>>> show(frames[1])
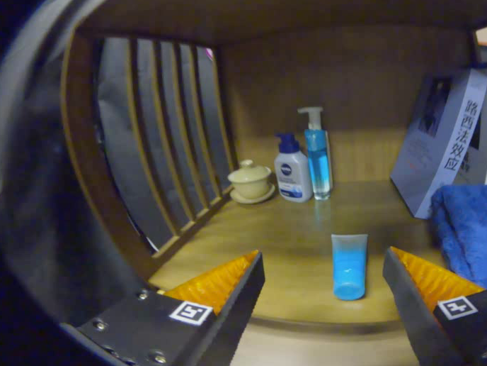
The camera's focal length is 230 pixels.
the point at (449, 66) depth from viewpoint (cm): 25.3
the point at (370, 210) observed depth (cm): 33.5
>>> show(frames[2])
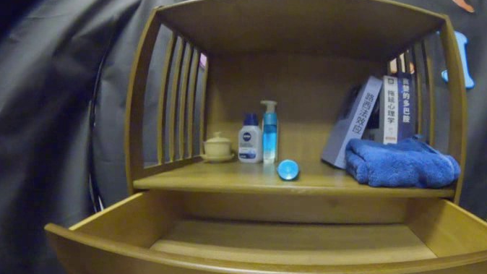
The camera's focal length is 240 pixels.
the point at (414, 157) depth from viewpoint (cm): 28.4
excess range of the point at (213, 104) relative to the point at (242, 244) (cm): 37.7
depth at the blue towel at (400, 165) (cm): 28.4
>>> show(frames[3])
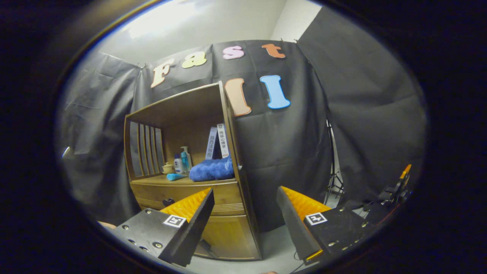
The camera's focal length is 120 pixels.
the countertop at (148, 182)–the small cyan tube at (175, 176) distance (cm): 15.9
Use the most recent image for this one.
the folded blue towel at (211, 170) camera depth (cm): 37.1
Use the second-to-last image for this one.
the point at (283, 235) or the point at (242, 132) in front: point at (283, 235)
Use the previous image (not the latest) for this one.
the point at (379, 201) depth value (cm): 39.9
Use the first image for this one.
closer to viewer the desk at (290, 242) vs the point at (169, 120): desk at (290, 242)
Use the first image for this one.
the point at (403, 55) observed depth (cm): 29.3
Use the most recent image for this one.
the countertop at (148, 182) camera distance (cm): 40.2
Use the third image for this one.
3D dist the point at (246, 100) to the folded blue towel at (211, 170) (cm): 60.5
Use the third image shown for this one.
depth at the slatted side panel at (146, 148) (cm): 59.6
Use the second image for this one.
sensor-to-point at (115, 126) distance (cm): 73.0
